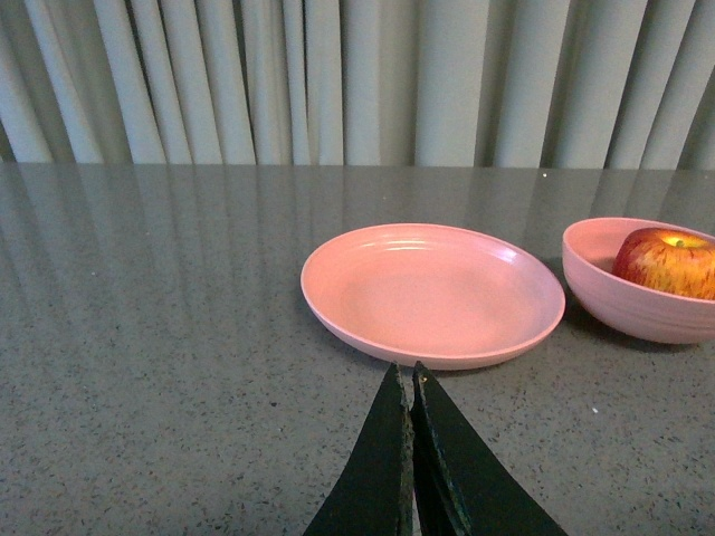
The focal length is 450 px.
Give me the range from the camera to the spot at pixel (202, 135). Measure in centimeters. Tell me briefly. Relative to the camera, the spot at pixel (202, 135) sits at a depth of 68.4 cm.
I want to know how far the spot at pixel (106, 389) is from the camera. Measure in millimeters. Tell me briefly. The spot at pixel (106, 389) has a depth from the camera of 267 mm.
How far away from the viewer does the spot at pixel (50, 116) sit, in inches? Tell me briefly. The spot at pixel (50, 116) has a depth from the camera of 27.2 in.
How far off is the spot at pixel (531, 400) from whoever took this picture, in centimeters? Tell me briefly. The spot at pixel (531, 400) has a depth from the camera of 26.3 cm.
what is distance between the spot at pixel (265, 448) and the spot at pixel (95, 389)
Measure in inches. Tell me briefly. From the spot at pixel (265, 448) to the spot at pixel (95, 389) it is 4.7 in.
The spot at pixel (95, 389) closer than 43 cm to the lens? yes
